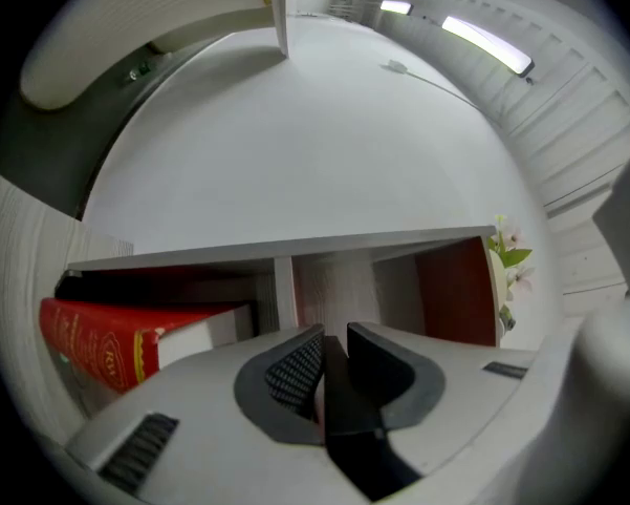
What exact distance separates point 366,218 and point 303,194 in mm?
112

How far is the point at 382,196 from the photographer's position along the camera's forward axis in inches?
10.45

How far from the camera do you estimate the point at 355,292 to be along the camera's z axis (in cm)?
22.2

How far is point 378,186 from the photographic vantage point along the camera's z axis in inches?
10.61

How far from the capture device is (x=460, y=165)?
0.327 metres

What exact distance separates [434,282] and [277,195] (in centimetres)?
28.4

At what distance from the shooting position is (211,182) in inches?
9.47

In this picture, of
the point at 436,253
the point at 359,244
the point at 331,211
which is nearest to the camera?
the point at 359,244

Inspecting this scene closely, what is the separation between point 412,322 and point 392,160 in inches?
12.81

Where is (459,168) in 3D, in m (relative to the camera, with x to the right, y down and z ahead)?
(0.423, -0.246, 0.322)

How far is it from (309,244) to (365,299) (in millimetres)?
157

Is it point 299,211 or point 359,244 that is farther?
point 299,211

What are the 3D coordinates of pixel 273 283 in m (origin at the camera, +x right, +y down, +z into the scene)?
(-0.061, 0.045, 0.223)

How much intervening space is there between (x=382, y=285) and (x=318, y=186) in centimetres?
19.3

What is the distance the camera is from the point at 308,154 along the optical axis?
0.269 m

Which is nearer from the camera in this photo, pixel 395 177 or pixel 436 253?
pixel 436 253

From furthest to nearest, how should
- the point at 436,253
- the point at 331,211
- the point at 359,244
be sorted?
the point at 331,211
the point at 436,253
the point at 359,244

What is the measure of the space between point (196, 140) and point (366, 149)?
1.220ft

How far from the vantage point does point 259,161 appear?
257mm

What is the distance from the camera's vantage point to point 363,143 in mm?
290

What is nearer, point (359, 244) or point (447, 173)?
point (359, 244)

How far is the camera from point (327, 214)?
24.8 centimetres

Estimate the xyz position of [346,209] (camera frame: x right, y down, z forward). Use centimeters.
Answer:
(5.2, -7.2, 25.3)
